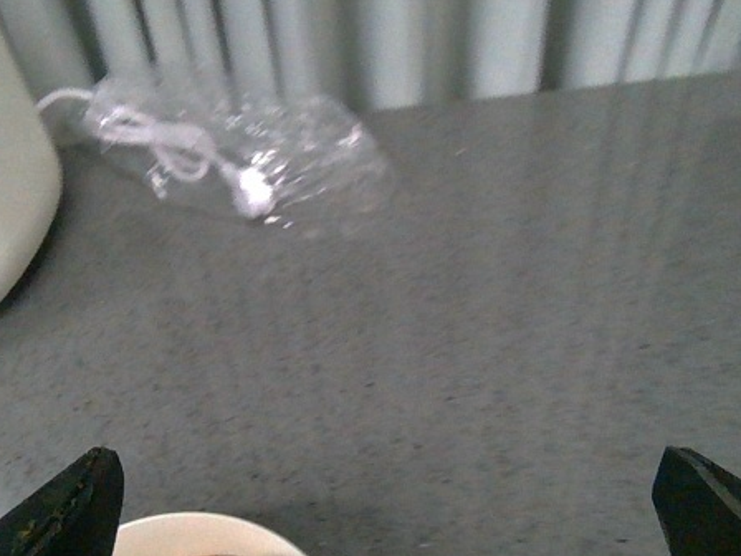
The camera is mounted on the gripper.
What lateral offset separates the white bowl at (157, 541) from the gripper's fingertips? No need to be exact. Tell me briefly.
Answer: Roughly 63 millimetres left for the white bowl at (157, 541).
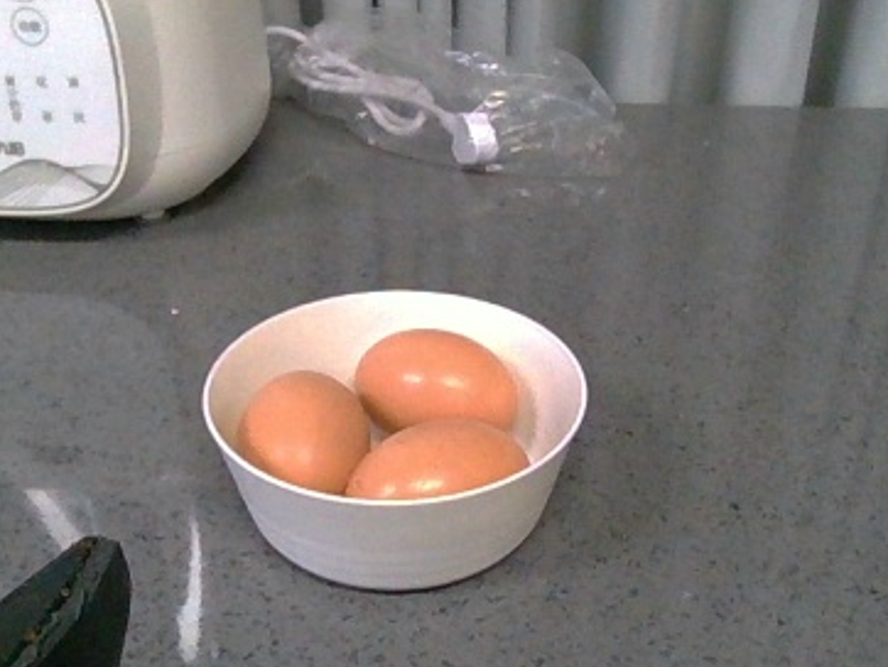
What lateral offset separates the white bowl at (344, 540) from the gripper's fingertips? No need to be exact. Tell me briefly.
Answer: Roughly 31 millimetres left for the white bowl at (344, 540).
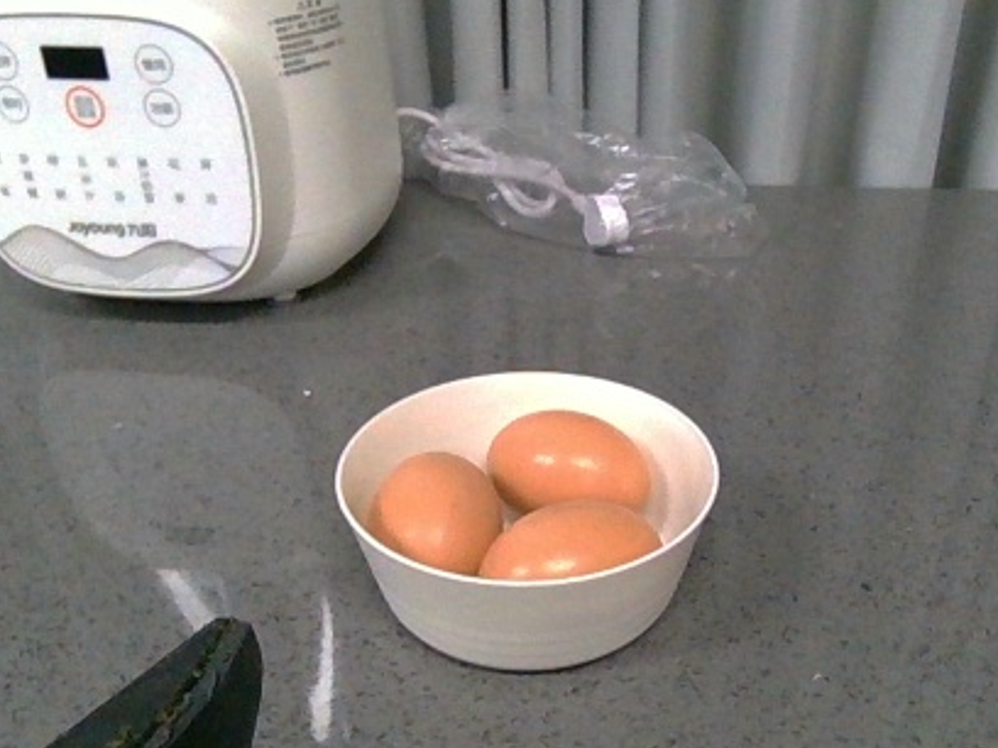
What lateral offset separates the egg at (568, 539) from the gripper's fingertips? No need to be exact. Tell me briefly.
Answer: Roughly 5 millimetres left for the egg at (568, 539).
